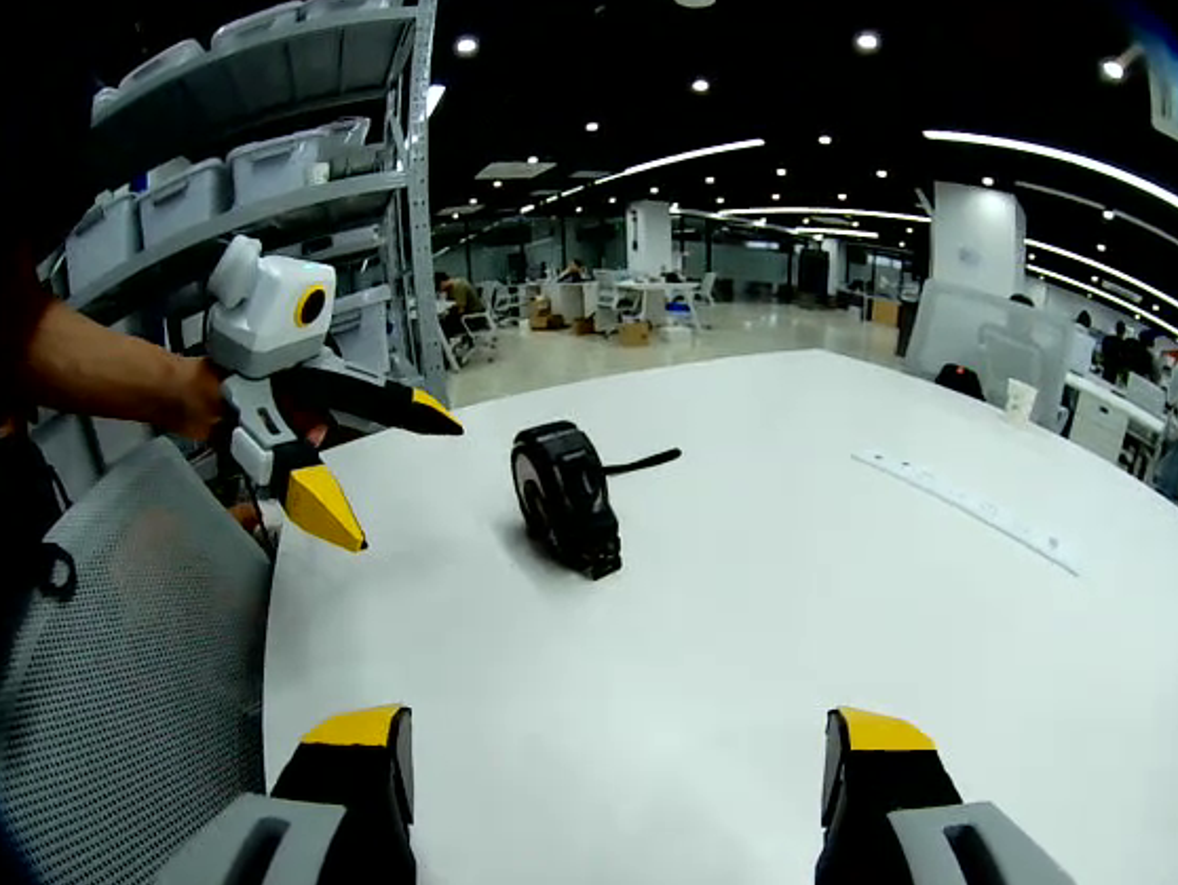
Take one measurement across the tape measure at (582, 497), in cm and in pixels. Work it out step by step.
Real span ≈ 8.1 cm
Endpoints: (564, 565), (595, 451)
Span in pixels = √((595 - 564)² + (565 - 451)²) = 118 px
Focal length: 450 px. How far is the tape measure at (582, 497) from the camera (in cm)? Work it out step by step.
Depth = focal length · real span / span in pixels = 450 · 8.1 / 118 = 30.9 cm
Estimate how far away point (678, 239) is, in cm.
526.9
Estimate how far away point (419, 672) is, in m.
0.219
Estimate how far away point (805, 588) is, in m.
0.271
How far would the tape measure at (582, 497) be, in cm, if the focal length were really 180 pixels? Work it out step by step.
Depth = focal length · real span / span in pixels = 180 · 8.1 / 118 = 12.4 cm
